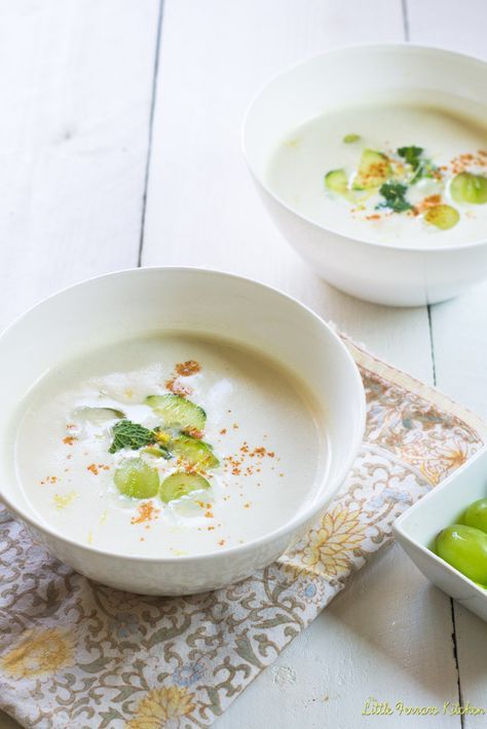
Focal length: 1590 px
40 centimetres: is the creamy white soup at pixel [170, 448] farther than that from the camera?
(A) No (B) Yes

B

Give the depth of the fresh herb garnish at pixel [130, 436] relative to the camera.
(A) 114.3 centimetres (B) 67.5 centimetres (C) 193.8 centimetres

B

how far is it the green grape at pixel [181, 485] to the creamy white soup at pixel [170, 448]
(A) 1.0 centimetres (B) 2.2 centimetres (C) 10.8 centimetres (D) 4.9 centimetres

B

